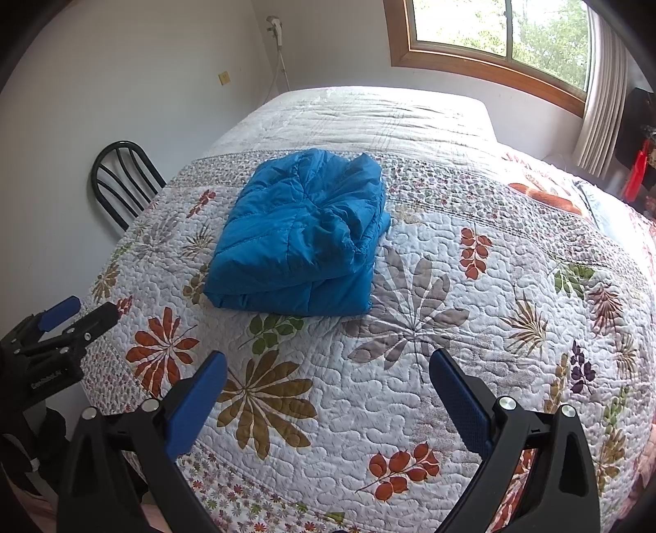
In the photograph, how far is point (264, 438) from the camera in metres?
0.25

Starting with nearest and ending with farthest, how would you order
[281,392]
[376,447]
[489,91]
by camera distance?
[376,447] < [281,392] < [489,91]

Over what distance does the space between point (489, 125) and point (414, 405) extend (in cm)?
84.2

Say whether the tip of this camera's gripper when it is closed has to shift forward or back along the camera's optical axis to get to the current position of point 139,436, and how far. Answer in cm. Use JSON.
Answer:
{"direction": "back", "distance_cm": 7.7}

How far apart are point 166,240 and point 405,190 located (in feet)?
1.75

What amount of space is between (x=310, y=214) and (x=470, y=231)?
0.855ft

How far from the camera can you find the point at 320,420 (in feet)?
0.84

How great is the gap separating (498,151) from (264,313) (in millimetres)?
680

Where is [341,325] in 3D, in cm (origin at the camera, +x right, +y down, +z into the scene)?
(1.7, 5.8, 31.6)

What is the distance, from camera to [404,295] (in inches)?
12.69

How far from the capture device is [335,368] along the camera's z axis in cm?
28.6

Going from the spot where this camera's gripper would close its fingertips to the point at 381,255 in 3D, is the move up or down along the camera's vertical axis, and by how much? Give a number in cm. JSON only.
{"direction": "up", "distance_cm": 7.2}

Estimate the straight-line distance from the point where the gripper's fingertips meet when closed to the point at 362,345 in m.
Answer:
0.18

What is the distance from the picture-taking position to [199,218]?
0.51 m

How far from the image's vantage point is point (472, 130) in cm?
55.8

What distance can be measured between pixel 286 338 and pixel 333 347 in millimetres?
63

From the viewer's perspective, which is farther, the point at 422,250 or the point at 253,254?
the point at 422,250

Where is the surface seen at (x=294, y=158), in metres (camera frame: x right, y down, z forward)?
(-0.054, -0.198, 0.376)

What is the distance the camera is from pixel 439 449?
211 millimetres

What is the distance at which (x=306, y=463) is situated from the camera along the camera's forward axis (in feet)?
0.75

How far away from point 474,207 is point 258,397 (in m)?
0.46

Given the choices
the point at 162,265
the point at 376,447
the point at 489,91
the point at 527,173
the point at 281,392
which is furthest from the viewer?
the point at 489,91

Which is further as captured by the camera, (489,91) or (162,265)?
(489,91)

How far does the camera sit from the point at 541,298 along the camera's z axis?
0.28 m

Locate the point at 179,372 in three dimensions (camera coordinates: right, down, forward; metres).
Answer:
(-0.225, 0.142, 0.315)

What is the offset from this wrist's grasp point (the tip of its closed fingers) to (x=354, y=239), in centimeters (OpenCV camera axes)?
(2.7, -7.9, 13.2)

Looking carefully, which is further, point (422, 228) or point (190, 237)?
point (190, 237)
